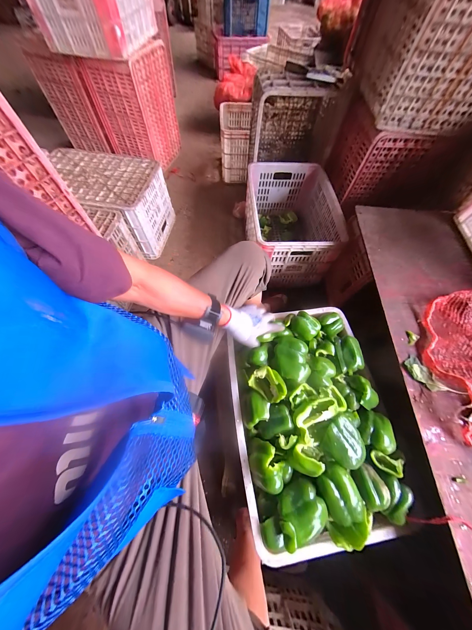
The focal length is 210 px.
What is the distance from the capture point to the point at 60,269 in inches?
6.85

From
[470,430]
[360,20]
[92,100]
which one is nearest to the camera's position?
[470,430]

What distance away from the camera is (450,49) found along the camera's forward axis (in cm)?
50.7

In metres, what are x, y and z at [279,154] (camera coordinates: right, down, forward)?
(0.244, -0.906, 1.159)

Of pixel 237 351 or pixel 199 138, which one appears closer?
pixel 237 351

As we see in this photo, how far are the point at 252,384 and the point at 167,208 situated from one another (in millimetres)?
996

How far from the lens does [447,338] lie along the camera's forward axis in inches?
19.58

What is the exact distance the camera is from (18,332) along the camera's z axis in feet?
0.44

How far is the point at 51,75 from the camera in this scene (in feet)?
3.48

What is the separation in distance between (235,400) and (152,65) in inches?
63.54

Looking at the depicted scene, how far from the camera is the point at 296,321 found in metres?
0.56

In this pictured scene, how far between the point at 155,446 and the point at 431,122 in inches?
43.45

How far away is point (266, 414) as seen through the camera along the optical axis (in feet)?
1.51

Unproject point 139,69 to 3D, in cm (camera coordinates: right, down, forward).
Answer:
(-46.4, -117.9, 98.7)

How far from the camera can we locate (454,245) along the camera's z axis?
670 millimetres

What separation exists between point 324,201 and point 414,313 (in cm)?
64.3

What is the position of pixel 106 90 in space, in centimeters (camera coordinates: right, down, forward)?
(-66.1, -114.2, 104.7)

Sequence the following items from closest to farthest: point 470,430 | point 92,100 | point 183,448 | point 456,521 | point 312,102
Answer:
point 183,448 < point 456,521 < point 470,430 < point 312,102 < point 92,100

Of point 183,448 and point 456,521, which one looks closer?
point 183,448

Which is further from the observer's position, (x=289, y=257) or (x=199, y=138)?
(x=199, y=138)

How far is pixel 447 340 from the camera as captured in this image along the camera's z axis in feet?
1.62

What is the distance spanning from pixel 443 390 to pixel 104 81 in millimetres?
1818

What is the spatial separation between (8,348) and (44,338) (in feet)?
0.07
